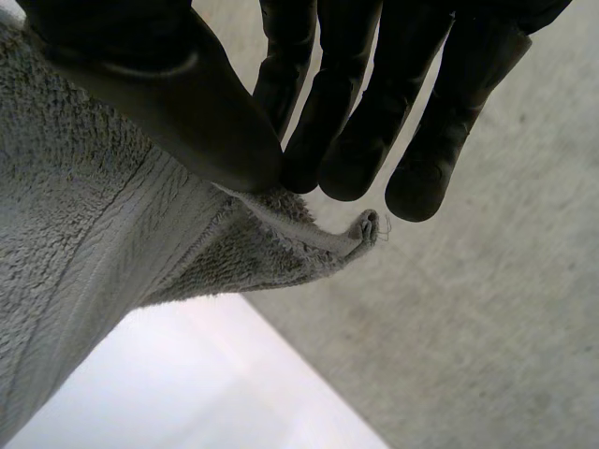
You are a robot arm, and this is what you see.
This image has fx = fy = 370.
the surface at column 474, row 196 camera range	619 mm
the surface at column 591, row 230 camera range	559 mm
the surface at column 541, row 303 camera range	596 mm
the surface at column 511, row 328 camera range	617 mm
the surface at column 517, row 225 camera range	598 mm
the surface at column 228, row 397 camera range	581 mm
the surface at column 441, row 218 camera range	643 mm
